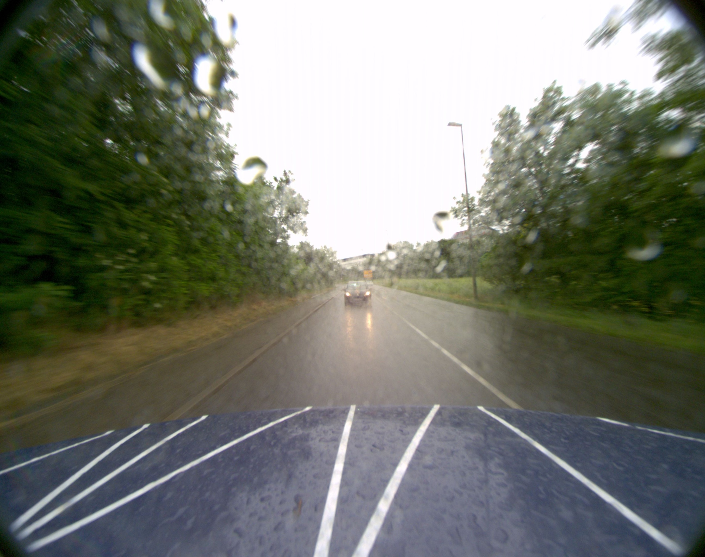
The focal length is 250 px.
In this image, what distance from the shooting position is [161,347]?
6.14 meters

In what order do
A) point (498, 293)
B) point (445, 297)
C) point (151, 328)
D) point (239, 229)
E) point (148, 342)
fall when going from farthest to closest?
point (445, 297)
point (498, 293)
point (239, 229)
point (151, 328)
point (148, 342)

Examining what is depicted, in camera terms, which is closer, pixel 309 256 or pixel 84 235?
pixel 84 235

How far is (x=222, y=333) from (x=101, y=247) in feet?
12.8

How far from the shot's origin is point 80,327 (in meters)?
5.10

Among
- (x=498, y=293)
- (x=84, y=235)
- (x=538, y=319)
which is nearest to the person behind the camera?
(x=84, y=235)

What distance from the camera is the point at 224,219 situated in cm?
995

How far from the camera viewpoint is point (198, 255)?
328 inches

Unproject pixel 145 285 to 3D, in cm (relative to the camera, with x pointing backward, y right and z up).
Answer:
(-590, -496, -11)

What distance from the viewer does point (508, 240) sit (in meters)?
11.0

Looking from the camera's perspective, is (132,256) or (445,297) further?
(445,297)

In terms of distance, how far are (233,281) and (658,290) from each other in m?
14.4

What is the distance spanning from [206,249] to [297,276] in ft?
46.1

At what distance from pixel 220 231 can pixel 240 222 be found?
4.96 feet

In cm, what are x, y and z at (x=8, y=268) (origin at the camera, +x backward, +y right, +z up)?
(-387, -539, 19)

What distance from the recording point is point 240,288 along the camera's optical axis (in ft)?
39.0

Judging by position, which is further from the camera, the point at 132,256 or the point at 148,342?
the point at 132,256

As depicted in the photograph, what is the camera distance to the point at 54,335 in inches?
187

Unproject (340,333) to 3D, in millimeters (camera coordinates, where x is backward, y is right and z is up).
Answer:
(-7796, -406, -1644)

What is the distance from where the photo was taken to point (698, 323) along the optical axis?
5984mm

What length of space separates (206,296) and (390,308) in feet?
28.9

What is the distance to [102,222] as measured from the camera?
5058 mm

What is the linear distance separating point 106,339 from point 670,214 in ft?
48.2
